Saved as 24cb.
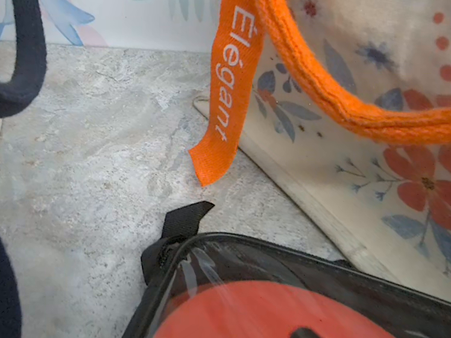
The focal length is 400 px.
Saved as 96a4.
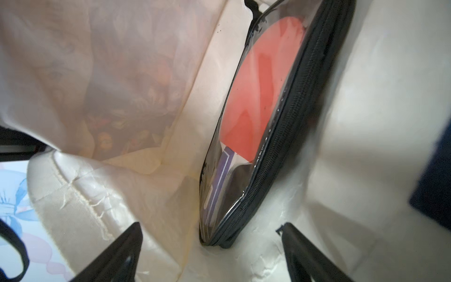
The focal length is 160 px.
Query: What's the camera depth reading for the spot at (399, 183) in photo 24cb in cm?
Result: 25.3cm
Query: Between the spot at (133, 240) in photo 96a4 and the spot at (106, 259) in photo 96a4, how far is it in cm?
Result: 1.8cm
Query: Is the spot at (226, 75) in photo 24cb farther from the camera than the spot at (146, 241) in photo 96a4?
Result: Yes
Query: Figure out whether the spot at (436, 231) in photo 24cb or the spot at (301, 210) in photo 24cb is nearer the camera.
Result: The spot at (436, 231) in photo 24cb
